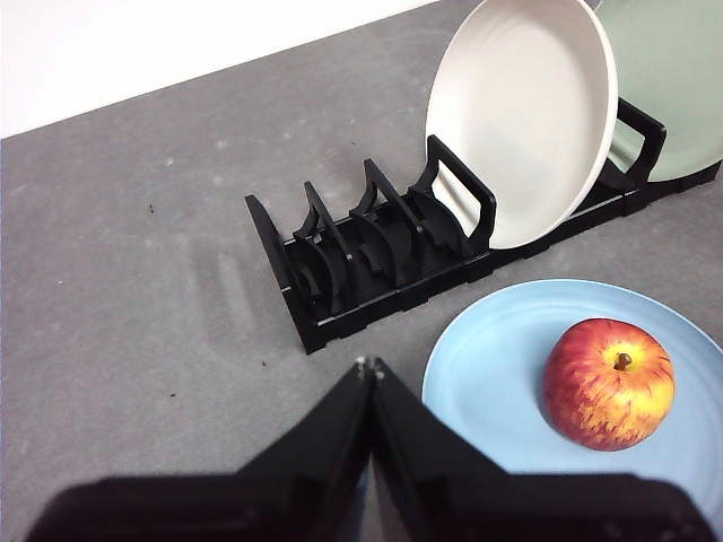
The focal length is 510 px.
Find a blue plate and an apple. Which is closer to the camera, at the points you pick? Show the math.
Blue plate: pixel (482, 377), depth: about 36.7 cm
Apple: pixel (608, 384), depth: about 30.1 cm
Comparison: 30.1 < 36.7
Closer: apple
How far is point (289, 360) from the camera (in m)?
0.408
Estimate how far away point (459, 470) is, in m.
0.079
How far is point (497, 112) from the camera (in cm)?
43.8
